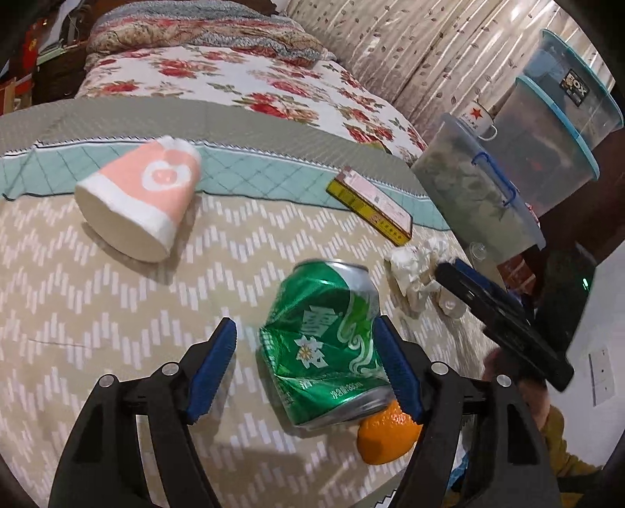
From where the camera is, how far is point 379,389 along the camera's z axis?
0.356ft

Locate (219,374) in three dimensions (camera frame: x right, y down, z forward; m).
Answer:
(-0.037, 0.048, 0.090)

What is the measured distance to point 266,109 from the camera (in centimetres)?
50.8

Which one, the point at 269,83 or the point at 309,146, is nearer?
the point at 309,146

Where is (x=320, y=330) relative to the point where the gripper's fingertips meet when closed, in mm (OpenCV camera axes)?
(9, 6, 11)

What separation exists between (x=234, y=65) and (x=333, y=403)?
42.09 inches

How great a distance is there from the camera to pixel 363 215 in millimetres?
287

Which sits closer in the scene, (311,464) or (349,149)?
(311,464)

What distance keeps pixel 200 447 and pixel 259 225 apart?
0.18 metres

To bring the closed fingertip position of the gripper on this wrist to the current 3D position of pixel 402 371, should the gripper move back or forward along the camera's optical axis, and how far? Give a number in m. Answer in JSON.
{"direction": "back", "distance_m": 0.052}

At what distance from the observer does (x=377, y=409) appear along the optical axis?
0.11m

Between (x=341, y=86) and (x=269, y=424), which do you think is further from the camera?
(x=341, y=86)

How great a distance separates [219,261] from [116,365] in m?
0.10

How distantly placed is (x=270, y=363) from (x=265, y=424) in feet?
0.15

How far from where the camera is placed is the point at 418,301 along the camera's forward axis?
0.751ft

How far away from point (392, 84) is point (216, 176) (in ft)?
4.75

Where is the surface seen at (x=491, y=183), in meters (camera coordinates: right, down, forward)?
(0.487, -0.210, 0.468)

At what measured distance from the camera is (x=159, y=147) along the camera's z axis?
141 millimetres

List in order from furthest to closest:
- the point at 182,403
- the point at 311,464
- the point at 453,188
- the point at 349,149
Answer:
the point at 453,188 > the point at 349,149 > the point at 311,464 > the point at 182,403

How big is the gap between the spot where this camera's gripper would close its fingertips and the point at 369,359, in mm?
59

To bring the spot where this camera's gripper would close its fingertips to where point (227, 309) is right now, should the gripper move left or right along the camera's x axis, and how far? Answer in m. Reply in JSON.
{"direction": "left", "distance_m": 0.053}

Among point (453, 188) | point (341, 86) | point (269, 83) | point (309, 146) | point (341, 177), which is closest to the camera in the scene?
point (341, 177)

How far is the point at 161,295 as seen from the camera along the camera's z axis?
13.4 cm

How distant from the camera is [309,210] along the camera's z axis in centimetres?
25.0

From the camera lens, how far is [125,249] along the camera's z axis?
0.13 m

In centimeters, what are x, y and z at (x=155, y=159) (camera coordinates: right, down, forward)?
(-11.0, -7.5, 13.7)

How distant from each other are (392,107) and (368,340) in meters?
1.39
